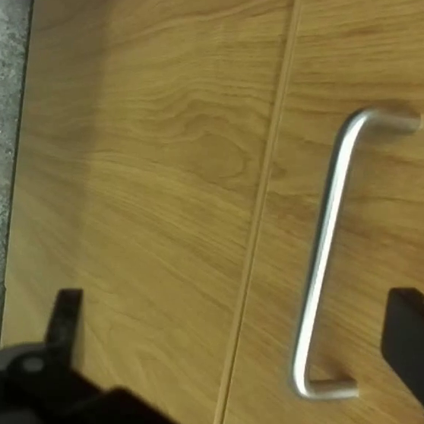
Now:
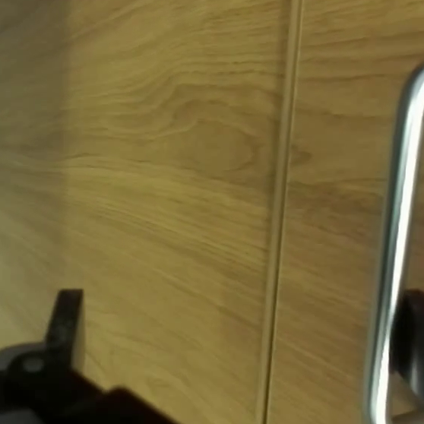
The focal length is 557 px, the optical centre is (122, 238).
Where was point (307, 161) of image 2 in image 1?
[282, 176]
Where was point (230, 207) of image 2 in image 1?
[221, 208]
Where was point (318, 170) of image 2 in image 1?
[289, 184]
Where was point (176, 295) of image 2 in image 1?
[170, 280]
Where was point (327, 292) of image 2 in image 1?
[284, 284]
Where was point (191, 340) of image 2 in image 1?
[177, 319]
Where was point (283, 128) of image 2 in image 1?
[267, 147]
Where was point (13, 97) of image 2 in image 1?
[51, 91]
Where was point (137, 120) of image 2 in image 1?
[155, 125]
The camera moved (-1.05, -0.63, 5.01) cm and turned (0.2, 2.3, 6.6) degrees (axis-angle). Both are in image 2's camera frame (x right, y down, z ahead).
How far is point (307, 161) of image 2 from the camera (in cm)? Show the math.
In image 1: (282, 176)
Lens distortion: small
With the camera's turn undone = (282, 176) rotated by (-0.2, -2.3, -6.6) degrees = (250, 162)
Parallax in x = 250 - 307 = -57 px
Pixels from centre = 250 - 122 = 128 px
Depth = (focal length * move right - pixels from centre * move ahead) / parallax = (557 * (-1.05) - 128 * 5.01) / (-57) = (-584.85 - 641.28) / (-57) = -1226.13 / (-57) = 21.5 cm
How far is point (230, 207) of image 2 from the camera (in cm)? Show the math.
In image 1: (221, 208)
Lens distortion: small
With the camera's turn undone = (221, 208) rotated by (-0.2, -2.3, -6.6) degrees = (194, 200)
Parallax in x = 194 - 230 = -36 px
Pixels from centre = 194 - 122 = 72 px
Depth = (focal length * move right - pixels from centre * move ahead) / parallax = (557 * (-1.05) - 72 * 5.01) / (-36) = (-584.85 - 360.72) / (-36) = -945.57 / (-36) = 26.3 cm
